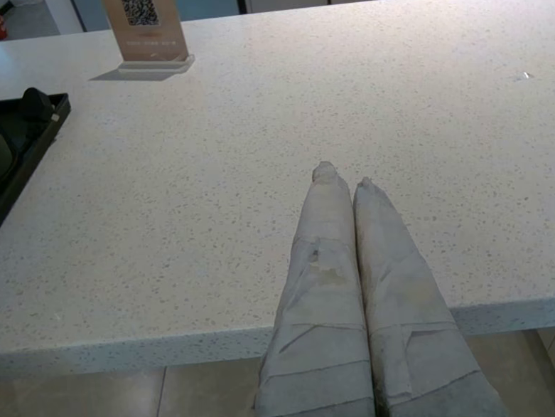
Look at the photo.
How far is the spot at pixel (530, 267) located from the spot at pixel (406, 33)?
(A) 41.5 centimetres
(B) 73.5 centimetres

A

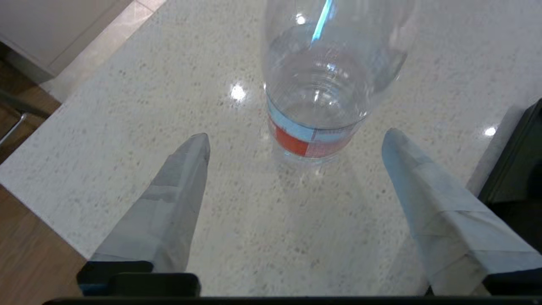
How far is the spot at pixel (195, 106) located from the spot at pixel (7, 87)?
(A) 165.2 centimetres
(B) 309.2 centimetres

A

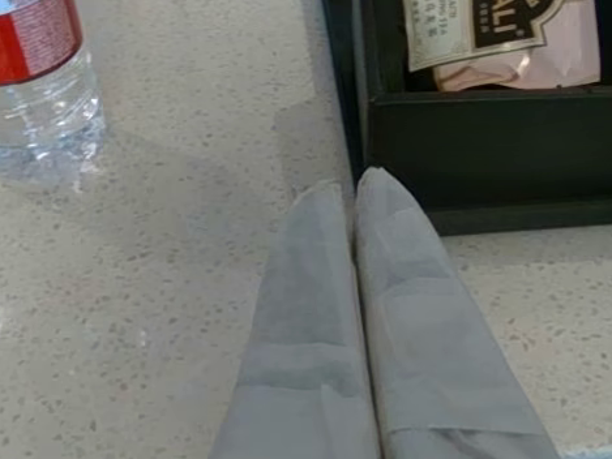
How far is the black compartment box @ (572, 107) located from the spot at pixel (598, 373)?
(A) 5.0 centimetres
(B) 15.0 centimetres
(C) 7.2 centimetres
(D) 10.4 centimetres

D

